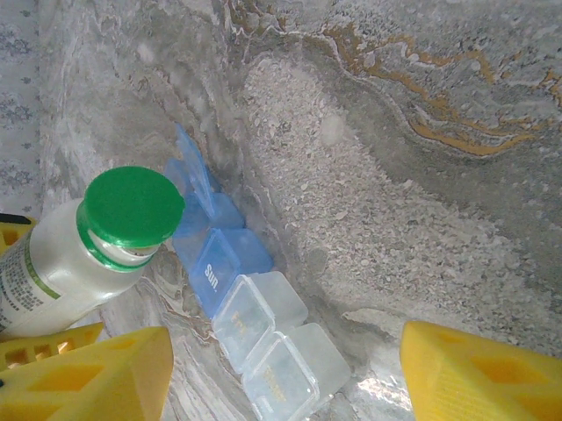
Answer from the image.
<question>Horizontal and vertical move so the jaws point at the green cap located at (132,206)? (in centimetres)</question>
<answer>Roughly 6.0 cm to the left and 1.6 cm up.</answer>
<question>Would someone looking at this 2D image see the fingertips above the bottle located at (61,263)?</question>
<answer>No.</answer>
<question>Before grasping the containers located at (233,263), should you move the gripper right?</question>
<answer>No.</answer>
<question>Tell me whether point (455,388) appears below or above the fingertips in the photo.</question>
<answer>Point (455,388) appears below the fingertips in the photo.</answer>
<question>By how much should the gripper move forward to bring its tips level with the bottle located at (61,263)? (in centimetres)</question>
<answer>5.0 cm more.</answer>
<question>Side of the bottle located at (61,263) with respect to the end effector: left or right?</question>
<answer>left</answer>
